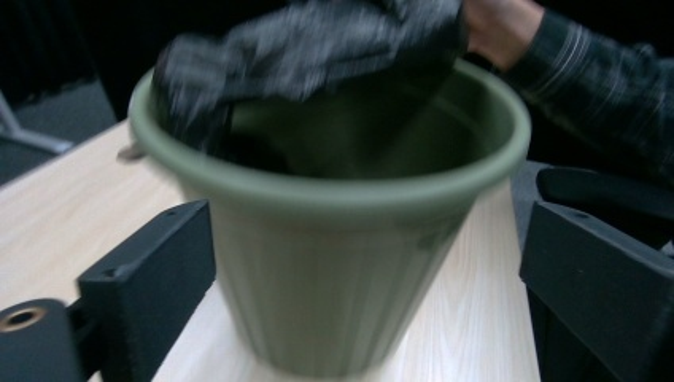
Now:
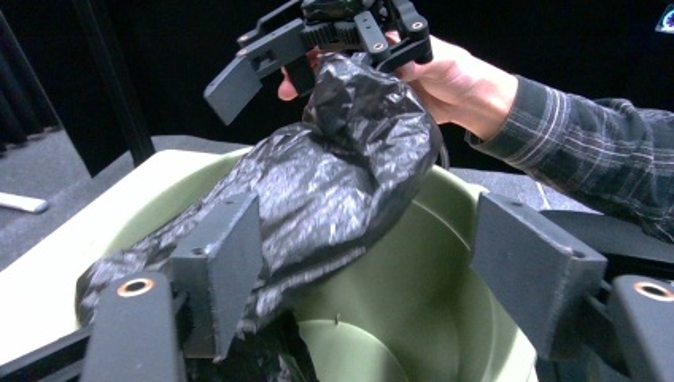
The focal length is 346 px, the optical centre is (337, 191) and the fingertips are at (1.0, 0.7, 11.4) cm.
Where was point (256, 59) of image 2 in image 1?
out of view
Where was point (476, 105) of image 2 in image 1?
[502, 30]
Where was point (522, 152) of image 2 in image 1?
[539, 82]
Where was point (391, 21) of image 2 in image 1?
out of view
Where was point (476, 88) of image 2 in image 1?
[504, 11]
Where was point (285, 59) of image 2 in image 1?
out of view
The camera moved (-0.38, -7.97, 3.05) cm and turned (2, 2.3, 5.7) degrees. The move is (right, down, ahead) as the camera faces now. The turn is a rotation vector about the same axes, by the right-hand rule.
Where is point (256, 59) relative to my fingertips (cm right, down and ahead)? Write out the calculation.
Same point in image 1: out of view, so can't triangulate
Depth by eye ≈ 22.1 cm
Right of the camera = (x − centre x) × depth ÷ focal length = (256 − 337) × 22.1 ÷ 346 = -5.2 cm
Down from the camera = (y − centre y) × depth ÷ focal length = (59 − 191) × 22.1 ÷ 346 = -8.4 cm
Offset = (right, down, depth) − fingertips = (-5.2, -8.4, 22.1) − (1.0, 0.7, 11.4) = (-6.2, -9.1, 10.7) cm
If I closed now, would that point be between the fingertips? no
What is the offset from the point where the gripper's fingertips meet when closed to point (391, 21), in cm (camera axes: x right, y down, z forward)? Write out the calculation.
Same point in image 1: out of view, so can't triangulate
Depth by eye ≈ 21.0 cm
Right of the camera = (x − centre x) × depth ÷ focal length = (391 − 337) × 21.0 ÷ 346 = 3.3 cm
Down from the camera = (y − centre y) × depth ÷ focal length = (21 − 191) × 21.0 ÷ 346 = -10.3 cm
Offset = (right, down, depth) − fingertips = (3.3, -10.3, 21.0) − (1.0, 0.7, 11.4) = (2.3, -11.0, 9.6) cm
If I closed now, would that point be between the fingertips? no
